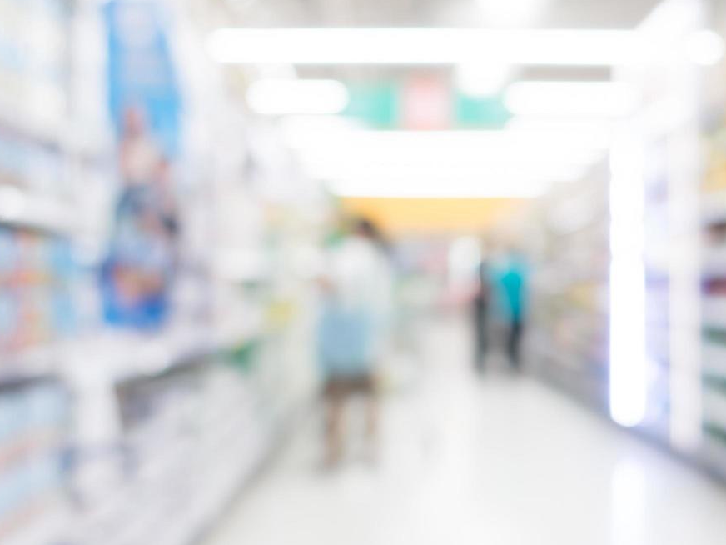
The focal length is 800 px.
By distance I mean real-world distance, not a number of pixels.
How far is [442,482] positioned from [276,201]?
269 centimetres

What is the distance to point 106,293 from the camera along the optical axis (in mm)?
2791

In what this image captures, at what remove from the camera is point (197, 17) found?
420 cm

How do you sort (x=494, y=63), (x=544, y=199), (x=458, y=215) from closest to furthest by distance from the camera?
1. (x=494, y=63)
2. (x=544, y=199)
3. (x=458, y=215)

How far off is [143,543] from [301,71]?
1094cm

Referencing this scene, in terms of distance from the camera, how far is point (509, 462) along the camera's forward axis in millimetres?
5409

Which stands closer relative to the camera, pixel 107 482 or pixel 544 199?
pixel 107 482

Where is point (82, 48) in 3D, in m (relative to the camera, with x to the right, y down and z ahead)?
(-0.84, -0.67, 2.47)

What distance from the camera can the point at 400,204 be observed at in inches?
772

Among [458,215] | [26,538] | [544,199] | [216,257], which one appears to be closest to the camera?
[26,538]

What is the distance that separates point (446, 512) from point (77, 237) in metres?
2.61

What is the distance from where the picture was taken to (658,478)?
489 centimetres

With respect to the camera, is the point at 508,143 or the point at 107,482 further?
the point at 508,143

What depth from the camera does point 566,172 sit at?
16620mm

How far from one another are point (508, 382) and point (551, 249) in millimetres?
1918

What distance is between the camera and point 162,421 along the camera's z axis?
11.0 ft

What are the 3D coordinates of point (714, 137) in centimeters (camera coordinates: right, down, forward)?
(222, -85, 490)

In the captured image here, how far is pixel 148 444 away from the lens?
10.4 ft

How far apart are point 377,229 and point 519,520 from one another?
226 centimetres

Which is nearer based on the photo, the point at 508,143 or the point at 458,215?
the point at 508,143

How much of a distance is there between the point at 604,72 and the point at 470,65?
4.32m

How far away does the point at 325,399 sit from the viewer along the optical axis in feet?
17.8

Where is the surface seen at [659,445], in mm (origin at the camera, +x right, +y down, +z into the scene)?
(2203, 1283, 5779)
